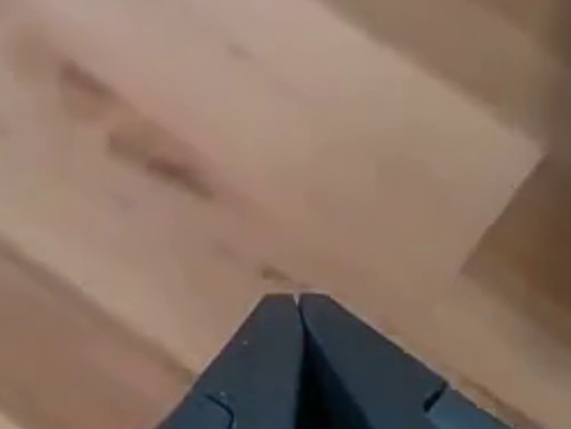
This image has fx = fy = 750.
How far is it from the surface at column 306, row 310 over to the surface at column 198, row 79?
93mm
If I'm looking through this camera, how far away is the surface at column 562, row 58?
162mm
Is the surface at column 345, row 223 at less than 270mm from the camera? (yes/no)
yes
What depth does the camera see the surface at column 154, row 170 at?
180mm
Please report the distance between the lens and the surface at column 198, row 79.
177mm
i need the depth for the surface at column 466, row 212
168mm
Next, the distance between the surface at column 562, row 58 and the surface at column 466, row 212.
38mm
